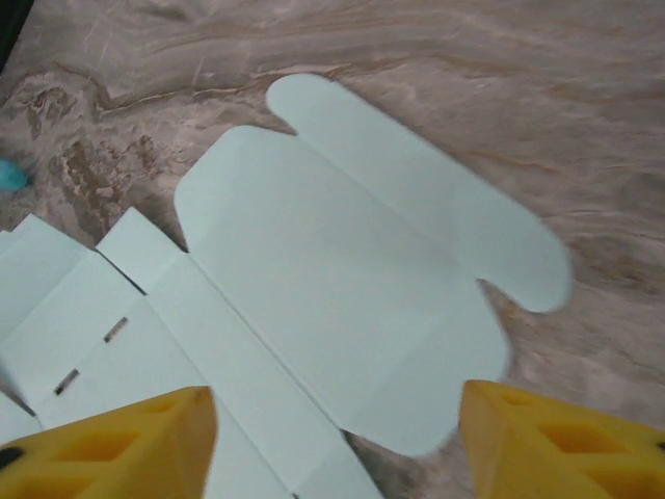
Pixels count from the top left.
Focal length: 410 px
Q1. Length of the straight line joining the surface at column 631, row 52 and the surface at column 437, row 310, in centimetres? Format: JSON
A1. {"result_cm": 16.8}

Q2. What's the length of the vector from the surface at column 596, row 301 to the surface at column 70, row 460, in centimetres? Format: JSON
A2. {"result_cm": 20.1}

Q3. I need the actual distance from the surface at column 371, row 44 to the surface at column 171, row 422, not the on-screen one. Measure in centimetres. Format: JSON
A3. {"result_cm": 25.4}

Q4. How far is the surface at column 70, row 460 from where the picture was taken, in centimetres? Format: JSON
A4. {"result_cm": 6.6}

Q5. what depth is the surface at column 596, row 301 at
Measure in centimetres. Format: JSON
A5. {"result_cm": 18.3}

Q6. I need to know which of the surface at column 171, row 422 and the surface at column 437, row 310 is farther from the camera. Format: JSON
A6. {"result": "surface at column 437, row 310"}

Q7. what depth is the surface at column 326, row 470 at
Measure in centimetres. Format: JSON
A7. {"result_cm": 19.8}

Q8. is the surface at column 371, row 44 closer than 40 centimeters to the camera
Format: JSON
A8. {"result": true}

